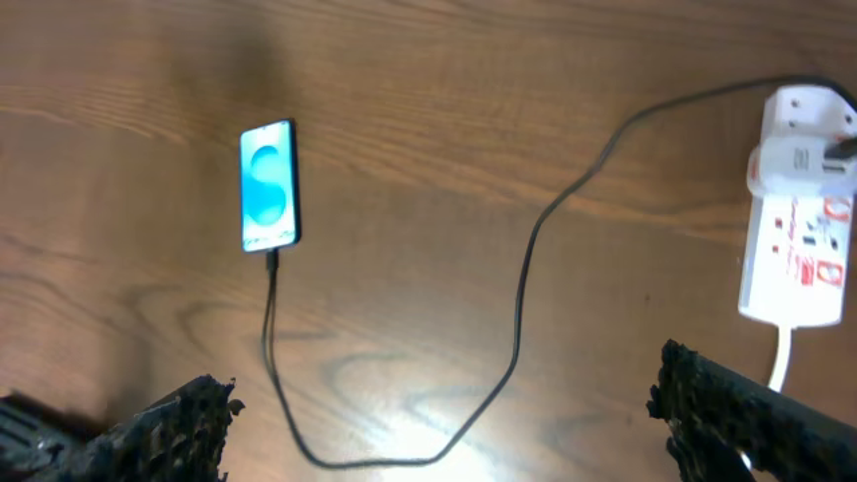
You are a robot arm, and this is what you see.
Determine the left-right offset of the socket at <804, 213> from the fingertips.
A: left: 12.3 inches B: right: 12.3 inches
=> B
Please estimate how far the socket at <804, 213> lies ahead of the gripper tips along its pointing axis.
A: 10.4 inches B: 5.8 inches
=> A
